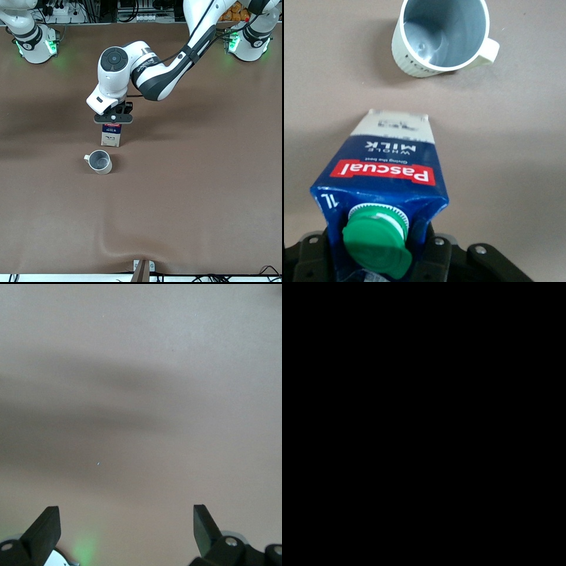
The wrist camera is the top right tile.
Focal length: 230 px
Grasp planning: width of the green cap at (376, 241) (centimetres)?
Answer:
2.9 cm
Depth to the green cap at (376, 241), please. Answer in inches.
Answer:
4.0 in
